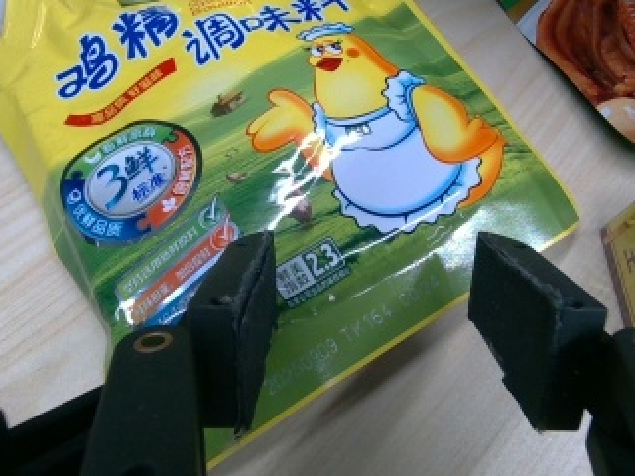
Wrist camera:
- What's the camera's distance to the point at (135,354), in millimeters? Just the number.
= 63
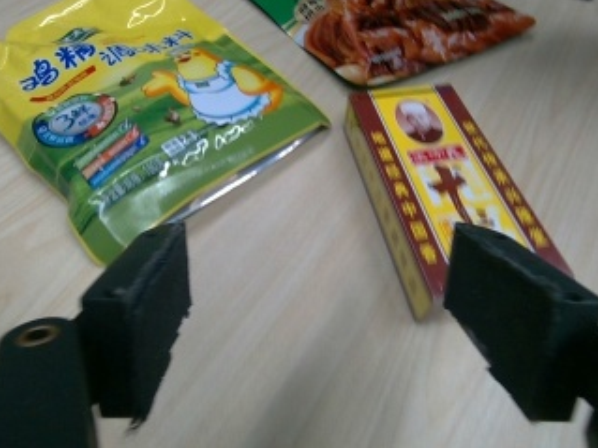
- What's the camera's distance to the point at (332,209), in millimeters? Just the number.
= 201
